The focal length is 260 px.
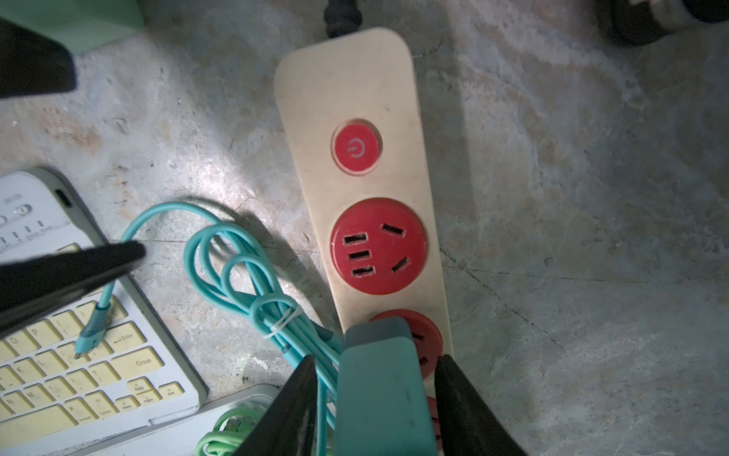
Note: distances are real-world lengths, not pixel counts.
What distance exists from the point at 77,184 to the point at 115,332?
0.079m

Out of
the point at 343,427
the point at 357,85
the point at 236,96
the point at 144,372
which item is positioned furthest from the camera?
the point at 144,372

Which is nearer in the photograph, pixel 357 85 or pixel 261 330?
pixel 357 85

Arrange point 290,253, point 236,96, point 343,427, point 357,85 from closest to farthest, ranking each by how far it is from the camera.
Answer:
point 343,427 → point 357,85 → point 236,96 → point 290,253

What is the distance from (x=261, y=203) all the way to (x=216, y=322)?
7.4 cm

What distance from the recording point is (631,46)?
10.2cm

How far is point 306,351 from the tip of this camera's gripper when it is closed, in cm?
3.3

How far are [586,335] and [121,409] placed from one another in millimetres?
288

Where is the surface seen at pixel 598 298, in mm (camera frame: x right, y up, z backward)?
(122, -37, -137)

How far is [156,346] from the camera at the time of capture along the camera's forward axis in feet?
0.487

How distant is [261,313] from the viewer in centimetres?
11.4

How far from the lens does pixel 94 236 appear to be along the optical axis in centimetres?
12.9

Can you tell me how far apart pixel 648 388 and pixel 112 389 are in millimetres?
330

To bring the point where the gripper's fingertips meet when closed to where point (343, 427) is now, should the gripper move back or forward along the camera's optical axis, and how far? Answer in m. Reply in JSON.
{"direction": "back", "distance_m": 0.032}

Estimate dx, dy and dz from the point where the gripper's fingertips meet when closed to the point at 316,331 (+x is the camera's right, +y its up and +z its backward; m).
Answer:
(-0.026, 0.003, -0.027)

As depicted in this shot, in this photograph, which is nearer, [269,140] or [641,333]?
[269,140]

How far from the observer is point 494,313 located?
14.2 cm

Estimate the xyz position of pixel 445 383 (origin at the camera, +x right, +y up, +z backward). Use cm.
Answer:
(2.3, -4.5, -7.9)

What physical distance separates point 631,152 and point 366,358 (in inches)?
5.57

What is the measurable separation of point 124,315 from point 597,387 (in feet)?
0.913

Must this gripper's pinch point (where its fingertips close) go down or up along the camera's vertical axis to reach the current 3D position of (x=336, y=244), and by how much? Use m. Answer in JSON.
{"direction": "up", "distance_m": 0.044}

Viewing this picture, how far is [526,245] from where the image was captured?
0.424ft

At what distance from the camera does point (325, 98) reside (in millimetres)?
85

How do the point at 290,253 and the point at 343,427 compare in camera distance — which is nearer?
the point at 343,427

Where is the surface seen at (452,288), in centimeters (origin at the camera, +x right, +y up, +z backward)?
(4.4, -3.2, -13.9)

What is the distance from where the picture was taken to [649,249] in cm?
12.8

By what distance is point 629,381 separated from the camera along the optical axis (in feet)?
0.503
